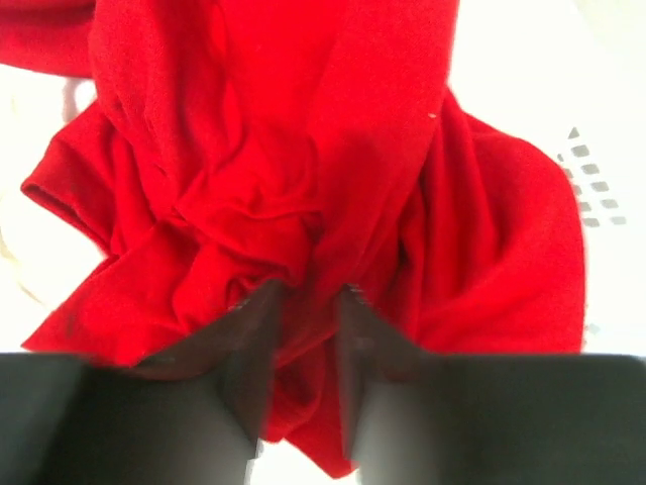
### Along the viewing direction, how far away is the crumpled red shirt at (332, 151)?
Maybe 5.1 in.

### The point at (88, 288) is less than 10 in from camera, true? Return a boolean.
True

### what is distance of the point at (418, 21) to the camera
Around 4.3 in.

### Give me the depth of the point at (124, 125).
About 5.9 in from the camera.

